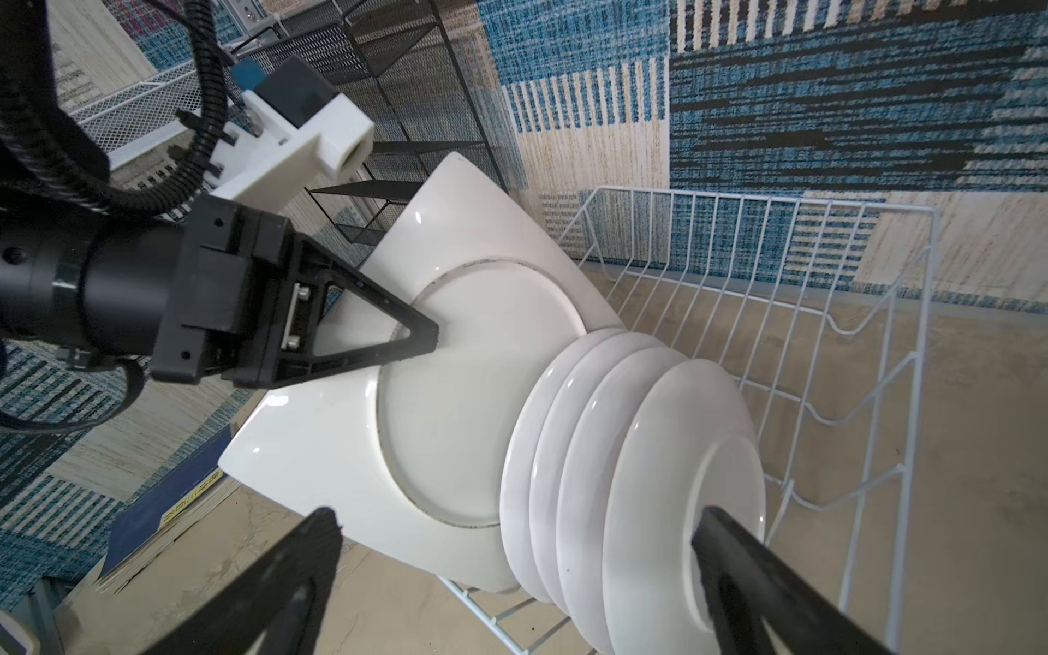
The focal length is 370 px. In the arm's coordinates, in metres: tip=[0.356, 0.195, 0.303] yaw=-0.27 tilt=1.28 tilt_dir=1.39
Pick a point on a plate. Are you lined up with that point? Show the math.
Plate: pixel (598, 438)
Going straight down, the gripper lands at: (596, 630)
Offset right in the picture ≈ 0.020 m
Offset up in the picture ≈ 0.071 m
Picture right, in the arm's axes = (cos(yaw), sin(yaw)) = (cos(-0.27), sin(-0.27)) = (0.964, -0.267)
Picture up, in the arm's axes = (-sin(yaw), cos(yaw)) = (0.267, 0.964)
Move = offset right × picture right + offset up × picture up = 0.020 × (0.964, -0.267) + 0.071 × (0.267, 0.964) = (0.038, 0.063) m
Target = tip + move = (0.356, 0.195) + (0.038, 0.063) = (0.394, 0.258) m
Distance to move = √(0.038² + 0.063²) = 0.074 m
Lined up (within 0.02 m)? 0.074 ≥ 0.02, so no
